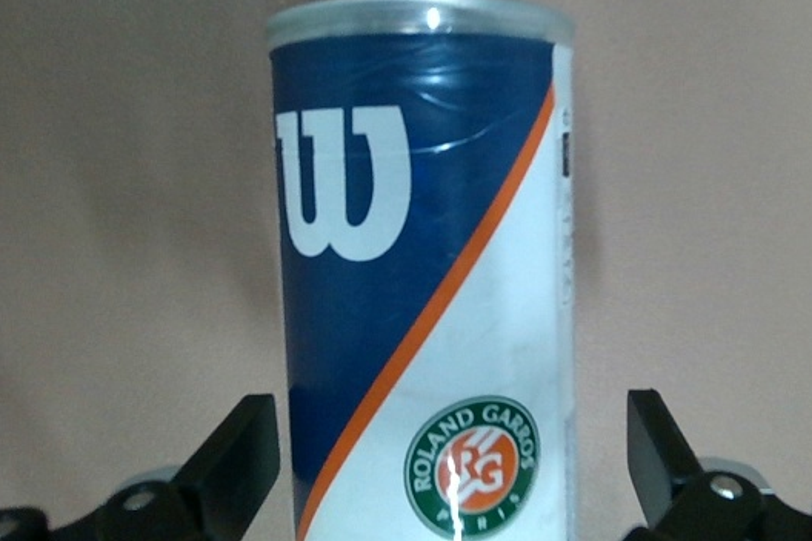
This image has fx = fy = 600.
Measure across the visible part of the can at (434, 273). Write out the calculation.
Actual size ~ 6.1 cm
Endpoints: (281, 274), (570, 273)
Size in the image = sqrt((570 - 281)**2 + (274 - 273)**2) = 289 px
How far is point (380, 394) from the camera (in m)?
0.11
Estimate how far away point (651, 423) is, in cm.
13.0
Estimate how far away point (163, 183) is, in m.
0.18
